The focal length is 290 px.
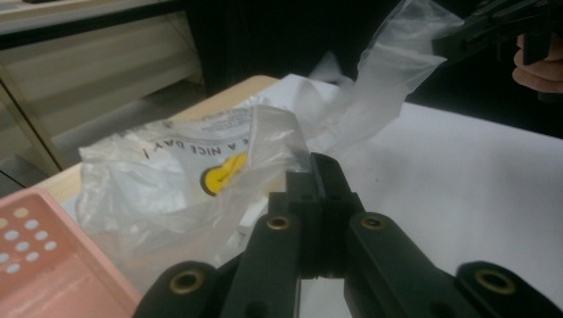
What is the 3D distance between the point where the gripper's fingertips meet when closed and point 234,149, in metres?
0.31

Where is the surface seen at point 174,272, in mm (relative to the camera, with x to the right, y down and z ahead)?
(-22, 24, 60)

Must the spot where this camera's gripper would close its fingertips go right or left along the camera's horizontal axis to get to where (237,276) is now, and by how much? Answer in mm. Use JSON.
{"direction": "left", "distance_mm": 18}

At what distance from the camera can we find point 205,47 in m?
1.55

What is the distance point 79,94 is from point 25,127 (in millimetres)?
251

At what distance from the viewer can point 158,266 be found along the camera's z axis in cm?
26.9

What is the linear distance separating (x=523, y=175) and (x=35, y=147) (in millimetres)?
1659

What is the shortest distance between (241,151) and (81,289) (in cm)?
23.3

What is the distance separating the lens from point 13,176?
1.37 m

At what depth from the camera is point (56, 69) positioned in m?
1.23

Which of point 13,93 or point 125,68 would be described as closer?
point 13,93

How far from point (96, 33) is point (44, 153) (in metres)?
0.59

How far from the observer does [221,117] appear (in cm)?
46.1

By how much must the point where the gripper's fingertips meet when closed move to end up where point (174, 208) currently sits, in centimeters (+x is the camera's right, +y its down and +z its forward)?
(-12.1, 4.4, 18.5)

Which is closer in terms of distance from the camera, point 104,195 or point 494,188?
point 104,195

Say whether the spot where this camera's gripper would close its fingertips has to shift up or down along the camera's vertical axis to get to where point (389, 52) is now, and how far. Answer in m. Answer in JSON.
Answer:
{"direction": "up", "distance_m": 0.096}

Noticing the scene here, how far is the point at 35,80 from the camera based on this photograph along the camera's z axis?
3.869ft

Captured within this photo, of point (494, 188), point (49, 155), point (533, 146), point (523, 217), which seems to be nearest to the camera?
point (523, 217)

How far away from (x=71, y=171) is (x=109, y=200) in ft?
0.66

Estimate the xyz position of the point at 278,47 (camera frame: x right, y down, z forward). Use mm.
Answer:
(-18, -557, 1425)

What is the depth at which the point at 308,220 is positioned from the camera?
81 millimetres

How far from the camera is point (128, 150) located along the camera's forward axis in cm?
33.2

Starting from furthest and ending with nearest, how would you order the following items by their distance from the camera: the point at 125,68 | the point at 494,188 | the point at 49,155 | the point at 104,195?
1. the point at 125,68
2. the point at 49,155
3. the point at 494,188
4. the point at 104,195

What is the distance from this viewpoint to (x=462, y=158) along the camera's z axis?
406mm

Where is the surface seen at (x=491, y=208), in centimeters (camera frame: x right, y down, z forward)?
(24.5, 5.8, 33.3)
